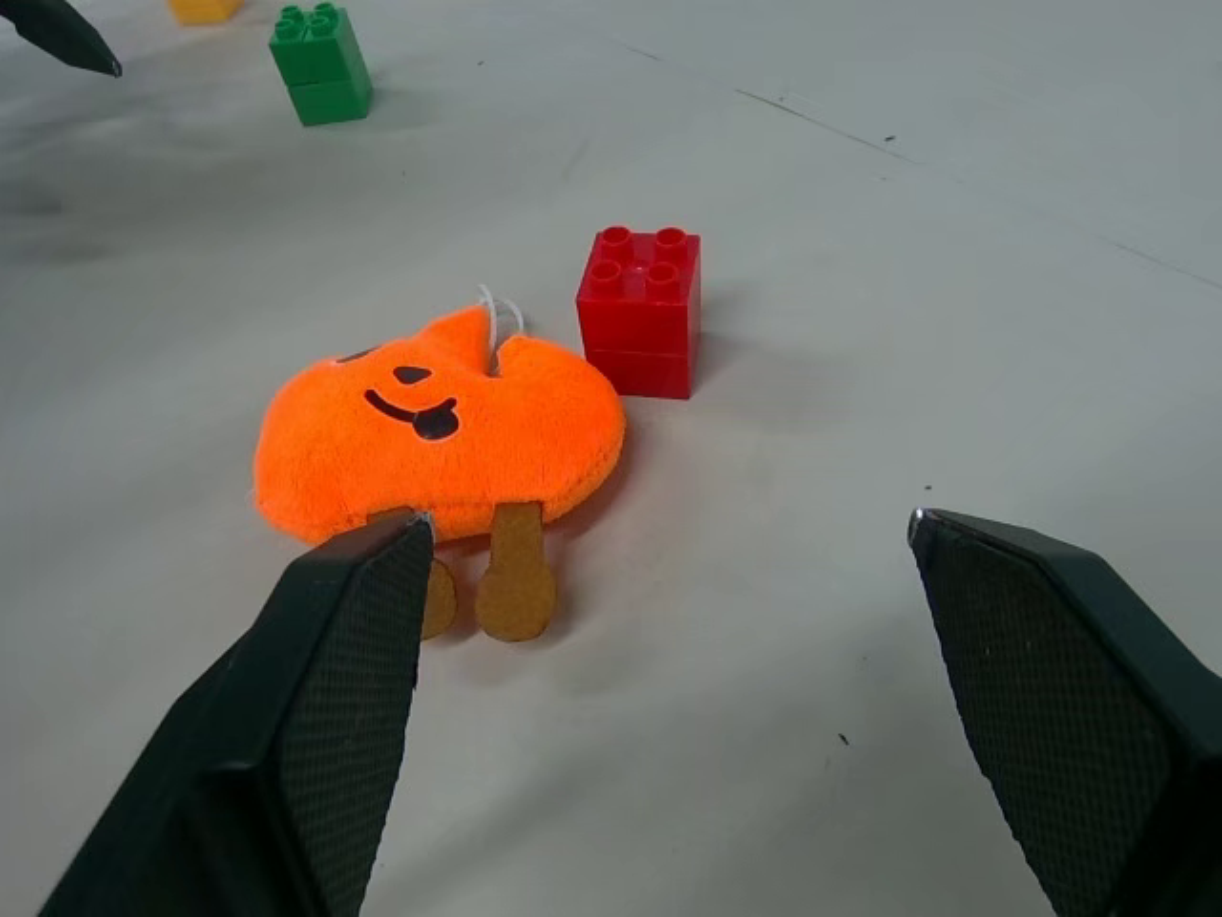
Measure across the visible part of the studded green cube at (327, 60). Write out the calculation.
Physical size ≈ 3.5 cm
Edges: (283, 75), (357, 50)
Size in pixels = sqrt((357 - 283)^2 + (75 - 50)^2) = 78 px
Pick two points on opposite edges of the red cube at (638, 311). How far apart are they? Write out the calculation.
Physical size ≈ 4.5 cm
Edges: (635, 394), (641, 234)
Size in pixels = sqrt((641 - 635)^2 + (394 - 234)^2) = 160 px
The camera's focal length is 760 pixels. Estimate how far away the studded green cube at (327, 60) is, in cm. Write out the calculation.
Distance = focal length * physical size / size in pixels = 760 * 3.5 / 78 = 34.1 cm
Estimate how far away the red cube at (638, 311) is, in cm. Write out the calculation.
Distance = focal length * physical size / size in pixels = 760 * 4.5 / 160 = 21.4 cm
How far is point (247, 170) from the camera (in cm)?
33.0
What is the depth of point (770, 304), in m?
0.236
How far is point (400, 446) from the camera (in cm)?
18.0
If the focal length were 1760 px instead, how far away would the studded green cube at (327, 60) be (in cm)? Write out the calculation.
Distance = focal length * physical size / size in pixels = 1760 * 3.5 / 78 = 79.0 cm
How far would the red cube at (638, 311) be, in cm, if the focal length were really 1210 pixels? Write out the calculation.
Distance = focal length * physical size / size in pixels = 1210 * 4.5 / 160 = 34.0 cm
